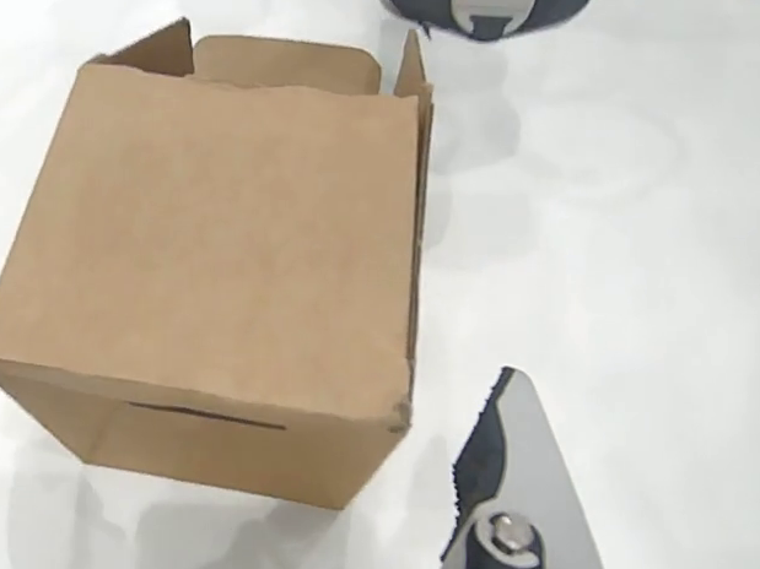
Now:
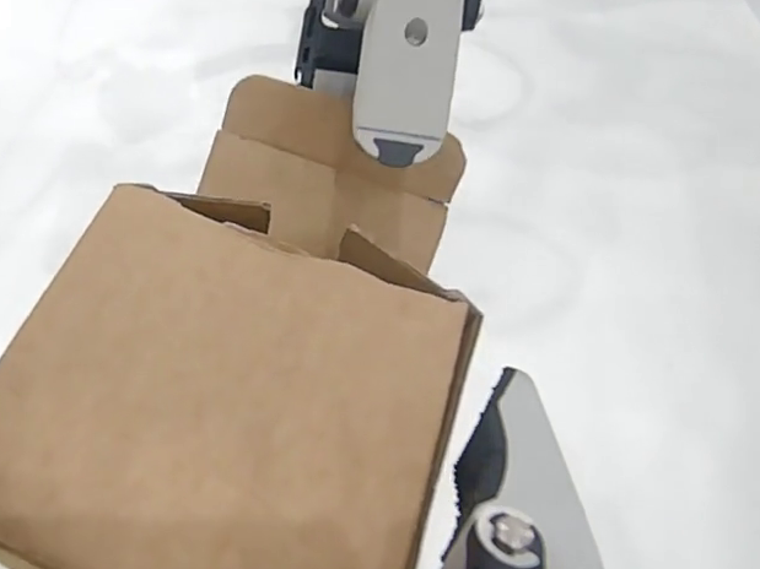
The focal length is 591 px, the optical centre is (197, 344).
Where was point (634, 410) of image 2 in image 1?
[717, 279]
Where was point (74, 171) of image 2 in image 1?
hidden
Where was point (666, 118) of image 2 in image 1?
out of view
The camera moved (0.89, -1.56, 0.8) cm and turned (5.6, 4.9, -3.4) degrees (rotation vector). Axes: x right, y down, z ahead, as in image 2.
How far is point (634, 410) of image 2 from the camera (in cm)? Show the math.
Same point in image 1: (717, 279)
Lens distortion: too large to triangulate
Depth by eye ≈ 19.8 cm
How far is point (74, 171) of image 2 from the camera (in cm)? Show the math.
Same point in image 1: hidden, so can't triangulate
Depth by eye ≈ 24.6 cm
